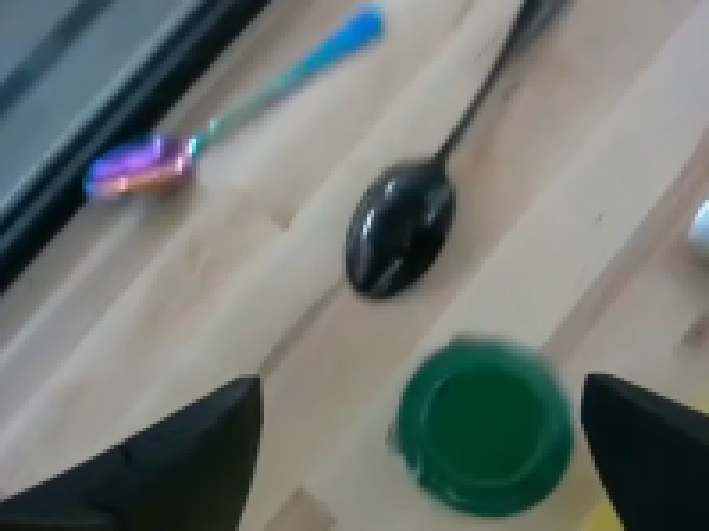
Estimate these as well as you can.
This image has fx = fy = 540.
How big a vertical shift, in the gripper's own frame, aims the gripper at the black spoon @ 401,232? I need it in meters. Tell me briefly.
Estimate: 0.002 meters up.
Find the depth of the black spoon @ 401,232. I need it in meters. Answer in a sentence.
It's about 0.244 meters away.
